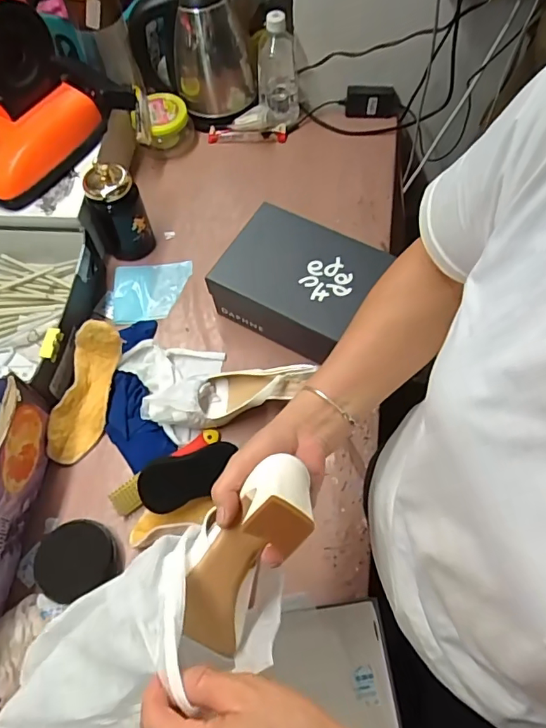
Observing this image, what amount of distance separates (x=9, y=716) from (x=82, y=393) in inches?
14.39

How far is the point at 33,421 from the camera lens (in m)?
0.62

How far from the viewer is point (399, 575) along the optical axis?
440mm

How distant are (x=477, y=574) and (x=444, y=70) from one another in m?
0.82

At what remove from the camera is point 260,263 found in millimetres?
689

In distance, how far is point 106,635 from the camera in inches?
15.07

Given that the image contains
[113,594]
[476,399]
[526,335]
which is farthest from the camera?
[113,594]

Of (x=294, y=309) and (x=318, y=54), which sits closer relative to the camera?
(x=294, y=309)

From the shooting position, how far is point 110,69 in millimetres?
979

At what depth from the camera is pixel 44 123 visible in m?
0.73

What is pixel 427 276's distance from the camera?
1.458 feet

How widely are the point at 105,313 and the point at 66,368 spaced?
0.12 metres

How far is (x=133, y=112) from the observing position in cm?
85.3

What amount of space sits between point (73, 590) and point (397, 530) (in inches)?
15.41

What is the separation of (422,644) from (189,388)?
39.6 centimetres

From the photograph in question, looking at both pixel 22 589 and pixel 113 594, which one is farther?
pixel 22 589

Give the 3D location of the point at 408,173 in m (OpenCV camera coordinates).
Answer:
(0.242, -0.341, 0.900)

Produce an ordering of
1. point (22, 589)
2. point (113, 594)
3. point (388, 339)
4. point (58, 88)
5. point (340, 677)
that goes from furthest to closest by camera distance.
point (58, 88) → point (22, 589) → point (340, 677) → point (388, 339) → point (113, 594)

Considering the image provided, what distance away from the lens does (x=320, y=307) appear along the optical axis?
2.174 feet

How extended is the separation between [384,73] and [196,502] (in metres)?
0.78

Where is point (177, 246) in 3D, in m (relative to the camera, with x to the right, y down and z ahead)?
(-0.159, -0.194, 0.835)

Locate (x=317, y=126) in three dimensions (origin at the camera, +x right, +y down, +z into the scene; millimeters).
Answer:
(84, -445, 945)

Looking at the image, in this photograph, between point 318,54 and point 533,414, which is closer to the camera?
point 533,414
